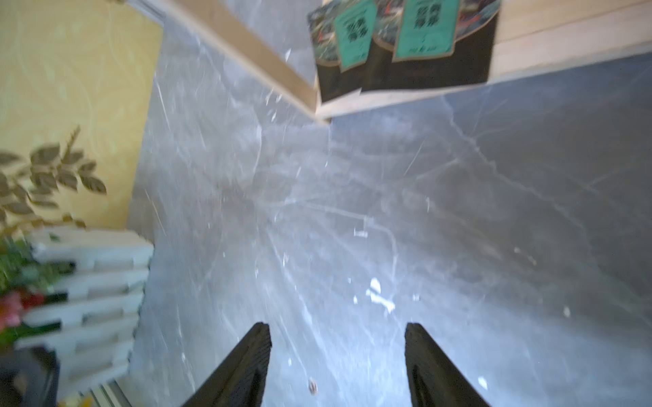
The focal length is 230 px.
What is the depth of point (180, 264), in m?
0.337
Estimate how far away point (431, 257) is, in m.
0.162
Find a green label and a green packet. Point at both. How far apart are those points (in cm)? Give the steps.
Green label: at (426, 36), depth ≈ 15.2 cm
Green packet: at (340, 23), depth ≈ 18.8 cm
Offset in the image plane ≈ 6.6 cm
Depth offset = 18.8 - 15.2 = 3.6 cm
Total distance = √(offset in the image plane² + depth offset²) = √(6.6² + 3.6²) = 7.5 cm
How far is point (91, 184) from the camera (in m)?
0.441
